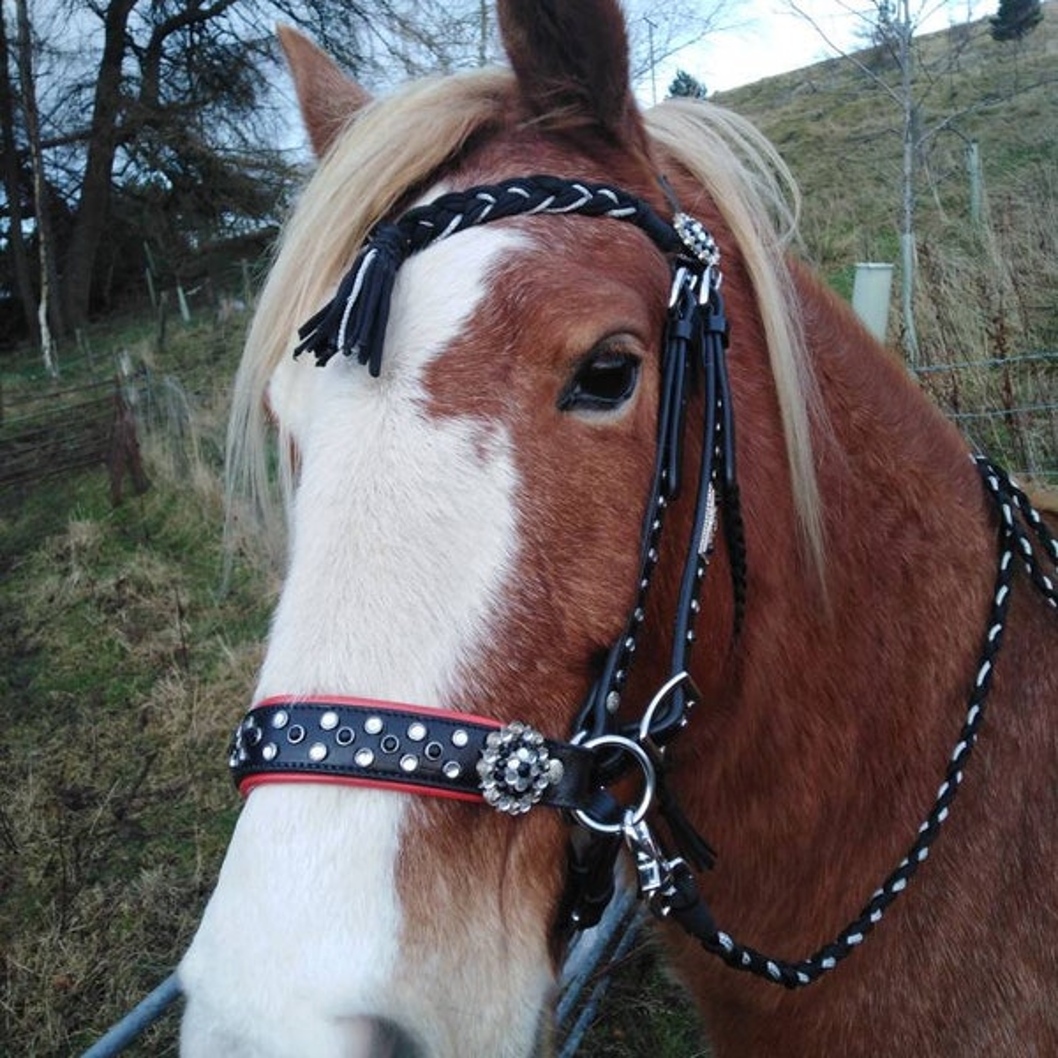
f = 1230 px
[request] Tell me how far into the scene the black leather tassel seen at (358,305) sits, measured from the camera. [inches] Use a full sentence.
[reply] Seen from the camera, the black leather tassel seen at (358,305) lies at a depth of 26 inches.
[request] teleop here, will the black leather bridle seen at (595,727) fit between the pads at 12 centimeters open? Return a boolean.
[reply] false
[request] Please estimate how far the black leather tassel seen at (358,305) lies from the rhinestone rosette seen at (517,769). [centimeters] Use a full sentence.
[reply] The real-world distance between the black leather tassel seen at (358,305) and the rhinestone rosette seen at (517,769) is approximately 26 centimeters.
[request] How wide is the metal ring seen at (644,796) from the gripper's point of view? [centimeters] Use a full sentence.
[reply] From the image, the width of the metal ring seen at (644,796) is estimated at 5 centimeters.
